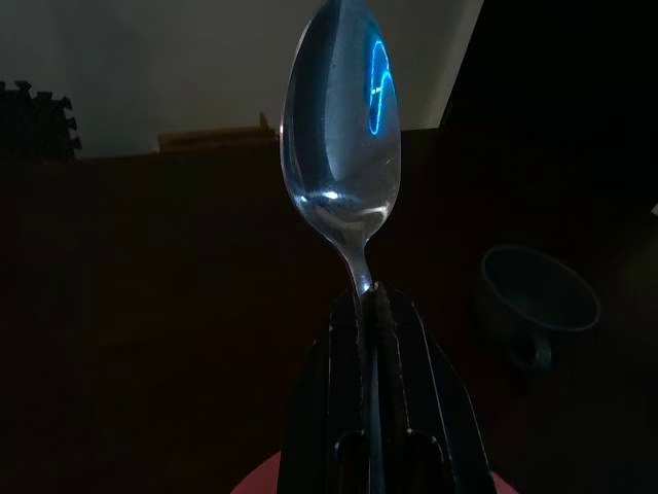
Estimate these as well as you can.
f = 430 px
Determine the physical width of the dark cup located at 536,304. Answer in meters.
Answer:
0.08 meters
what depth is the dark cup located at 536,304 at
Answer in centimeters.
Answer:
36 centimeters
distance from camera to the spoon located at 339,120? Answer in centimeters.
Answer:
12 centimeters
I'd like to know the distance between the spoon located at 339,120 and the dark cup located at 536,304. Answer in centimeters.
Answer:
30 centimeters
